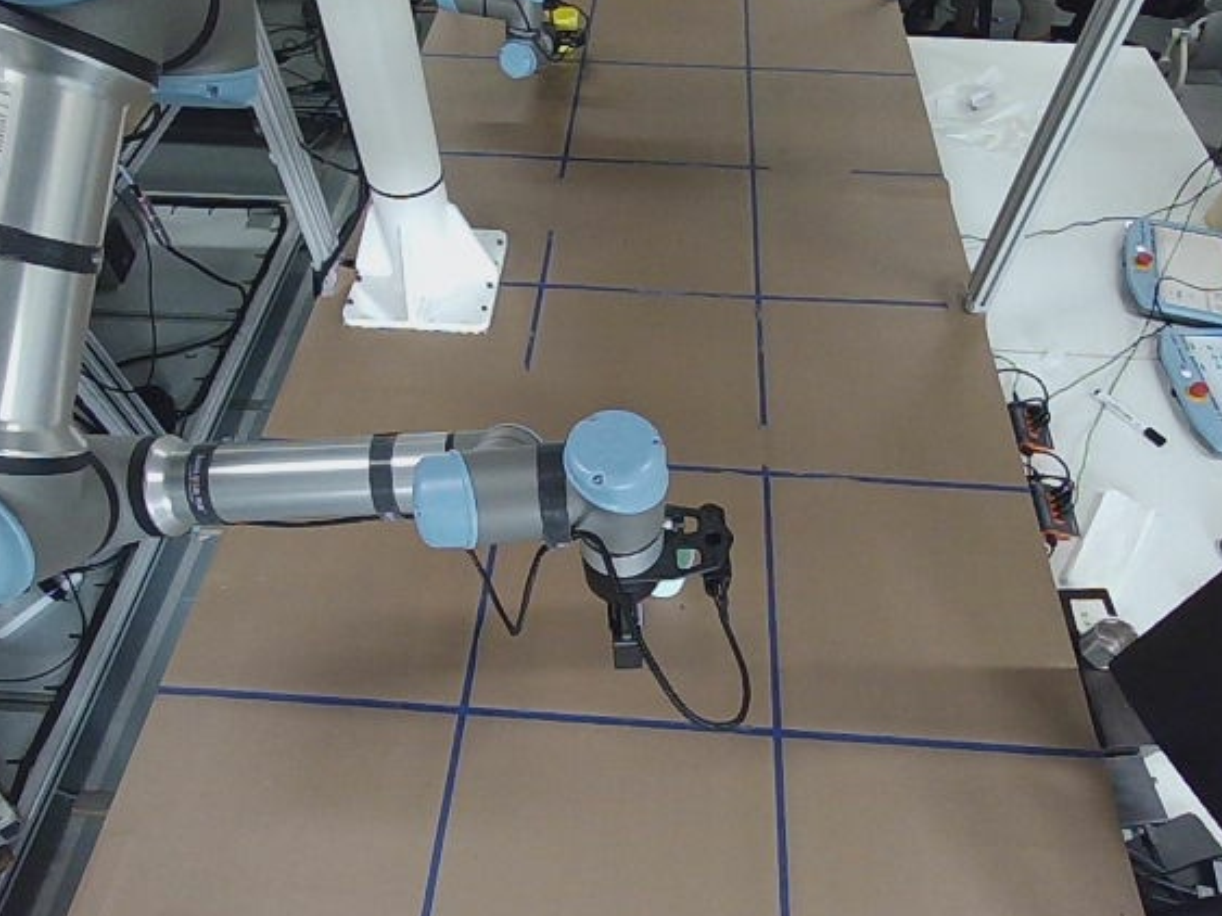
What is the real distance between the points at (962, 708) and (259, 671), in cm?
91.4
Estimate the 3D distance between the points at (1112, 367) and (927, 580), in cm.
71.9
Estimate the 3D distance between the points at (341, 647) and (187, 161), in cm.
294.3
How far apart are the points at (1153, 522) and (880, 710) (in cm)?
64.5
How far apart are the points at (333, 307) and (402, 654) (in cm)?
70.3
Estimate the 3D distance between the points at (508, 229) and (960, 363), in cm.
87.4
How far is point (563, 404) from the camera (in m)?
1.321
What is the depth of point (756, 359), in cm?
137.7
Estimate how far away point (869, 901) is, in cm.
89.7
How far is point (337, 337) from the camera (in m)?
1.402
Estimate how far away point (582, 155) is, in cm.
172.1
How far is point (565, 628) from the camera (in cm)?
108.6
